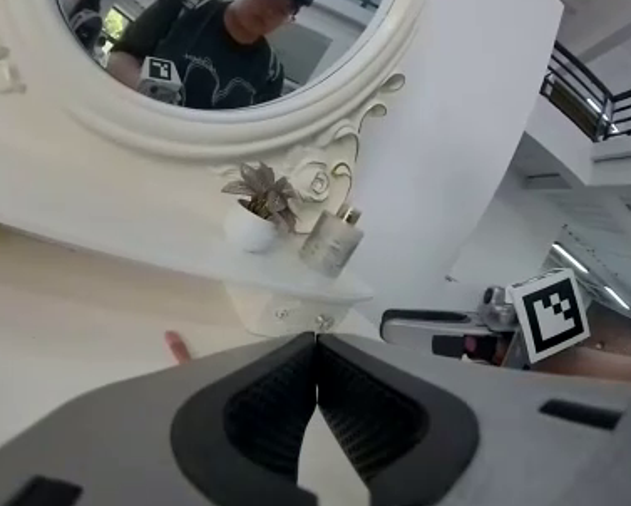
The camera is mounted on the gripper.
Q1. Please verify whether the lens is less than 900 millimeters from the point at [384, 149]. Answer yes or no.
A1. Yes

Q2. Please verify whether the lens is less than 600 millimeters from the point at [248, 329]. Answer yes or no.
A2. Yes

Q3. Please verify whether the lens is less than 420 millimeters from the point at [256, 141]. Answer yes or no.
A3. Yes

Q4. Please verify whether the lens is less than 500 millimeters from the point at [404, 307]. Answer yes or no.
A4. No

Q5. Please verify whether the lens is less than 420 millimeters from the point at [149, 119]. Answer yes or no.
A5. Yes

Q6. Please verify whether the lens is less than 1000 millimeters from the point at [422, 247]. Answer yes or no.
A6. Yes

